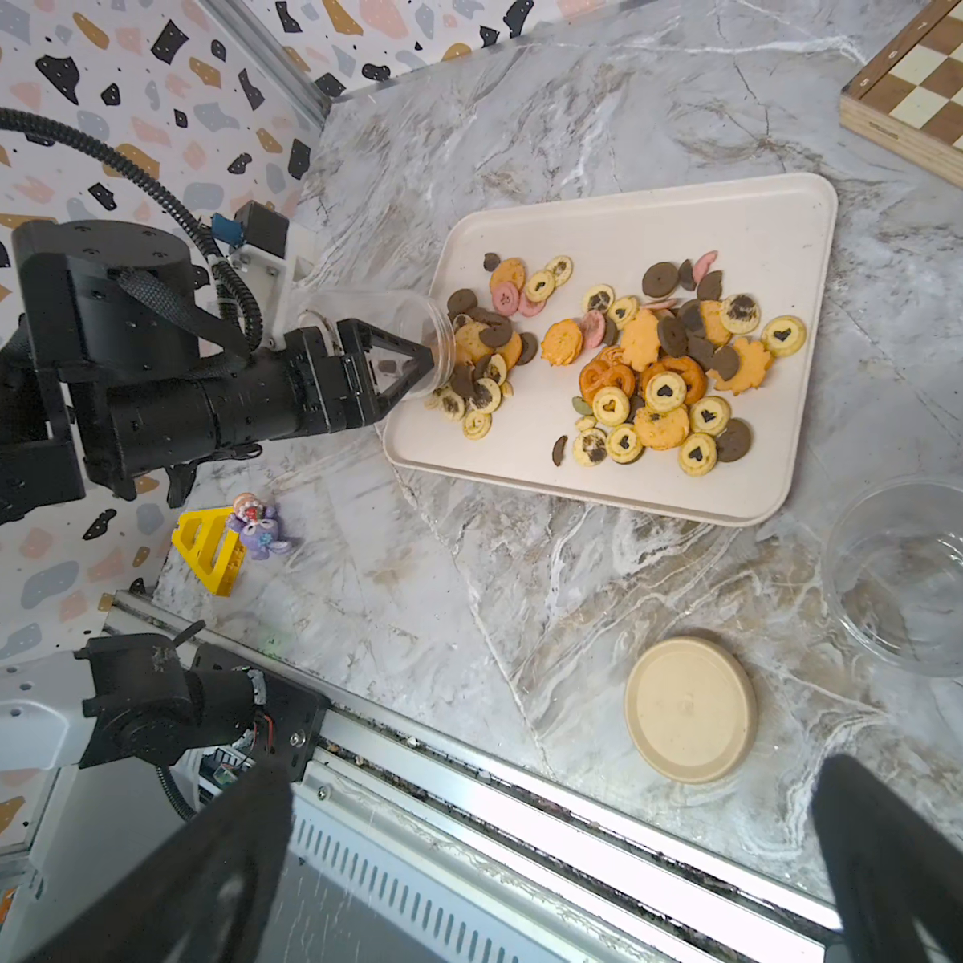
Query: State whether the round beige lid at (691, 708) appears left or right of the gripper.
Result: Right.
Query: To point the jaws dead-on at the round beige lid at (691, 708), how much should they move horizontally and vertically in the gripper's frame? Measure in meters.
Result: You'd move 0.084 meters to the right and 0.185 meters down.
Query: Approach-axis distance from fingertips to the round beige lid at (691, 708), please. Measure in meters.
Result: 0.182 meters along the approach axis.
